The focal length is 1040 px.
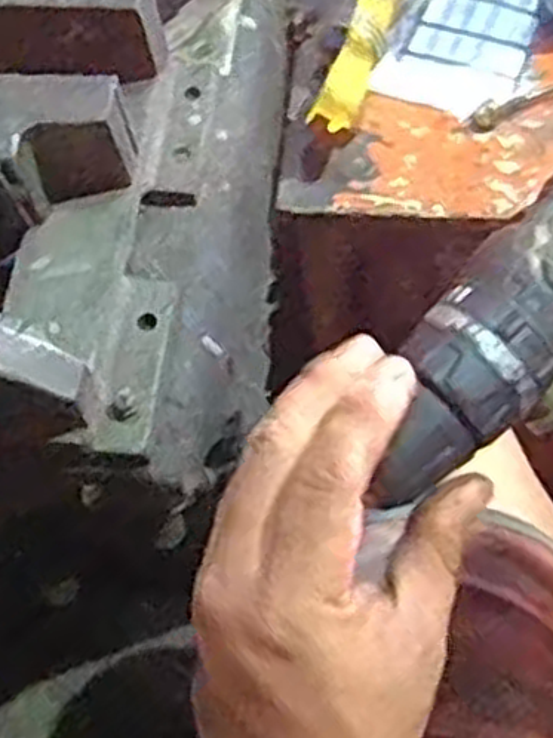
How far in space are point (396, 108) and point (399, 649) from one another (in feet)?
1.486

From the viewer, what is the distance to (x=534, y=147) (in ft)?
2.233

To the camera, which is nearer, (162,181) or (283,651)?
(283,651)

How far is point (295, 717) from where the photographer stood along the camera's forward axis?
0.329m

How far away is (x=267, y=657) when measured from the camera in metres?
0.324

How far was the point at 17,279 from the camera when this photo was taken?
0.550 metres

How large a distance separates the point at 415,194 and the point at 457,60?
0.384ft

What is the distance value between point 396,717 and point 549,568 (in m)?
0.251

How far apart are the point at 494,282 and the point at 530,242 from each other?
0.068 ft

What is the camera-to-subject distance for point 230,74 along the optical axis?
2.095 ft

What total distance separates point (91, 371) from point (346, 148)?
273 mm

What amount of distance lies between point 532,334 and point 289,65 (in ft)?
1.408

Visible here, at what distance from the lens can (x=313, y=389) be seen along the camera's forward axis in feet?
1.159

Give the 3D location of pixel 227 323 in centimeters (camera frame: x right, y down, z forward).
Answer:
(-2.8, -2.7, 59.5)

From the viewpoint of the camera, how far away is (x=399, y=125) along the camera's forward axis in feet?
2.301

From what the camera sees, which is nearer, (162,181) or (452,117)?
(162,181)

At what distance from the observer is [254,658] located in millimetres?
327

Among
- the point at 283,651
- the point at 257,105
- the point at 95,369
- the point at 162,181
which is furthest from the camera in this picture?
the point at 257,105

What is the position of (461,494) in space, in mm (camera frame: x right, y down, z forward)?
(65, 43, 367)

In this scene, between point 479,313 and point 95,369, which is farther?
point 95,369

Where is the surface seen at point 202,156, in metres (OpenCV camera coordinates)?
(-0.044, -0.125, 0.602)

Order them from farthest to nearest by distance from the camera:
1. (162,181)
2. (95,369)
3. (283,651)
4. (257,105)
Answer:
(257,105)
(162,181)
(95,369)
(283,651)

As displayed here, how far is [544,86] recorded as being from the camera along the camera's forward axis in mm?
702
